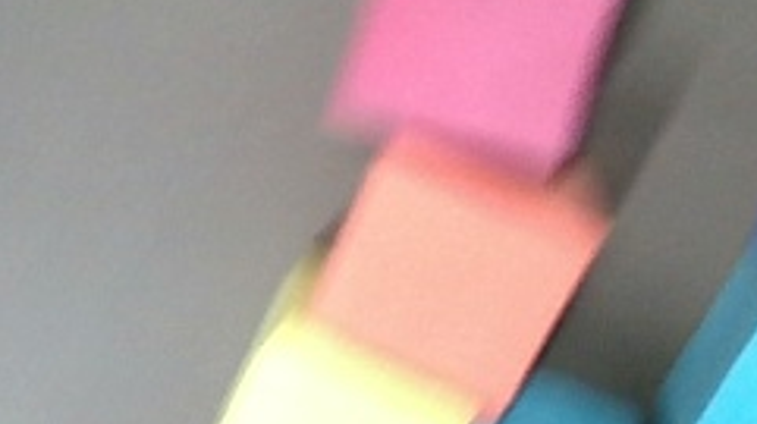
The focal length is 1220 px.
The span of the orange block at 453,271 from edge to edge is 6.0 centimetres.
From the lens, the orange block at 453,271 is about 31.2 centimetres away.
